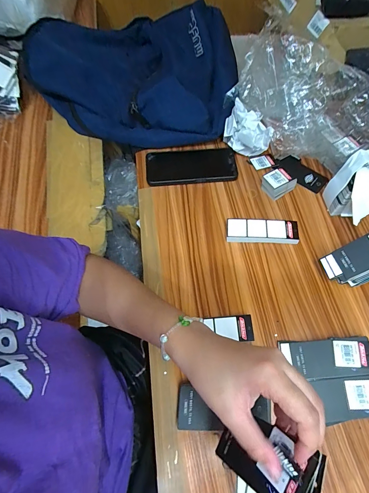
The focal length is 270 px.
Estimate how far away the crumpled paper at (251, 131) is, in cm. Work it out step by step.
Opposite edges: (226, 118), (267, 149)
Real span: about 9.8 cm
Apparent span = sqrt((267 - 226)^2 + (149 - 118)^2) = 51 px
Distance = focal length * real span / apparent span = 270 * 9.8 / 51 = 51.9 cm
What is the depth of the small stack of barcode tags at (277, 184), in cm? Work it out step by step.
Opposite edges: (267, 195), (295, 178)
Real span: about 6.1 cm
Apparent span = sqrt((295 - 267)^2 + (195 - 178)^2) = 33 px
Distance = focal length * real span / apparent span = 270 * 6.1 / 33 = 49.9 cm
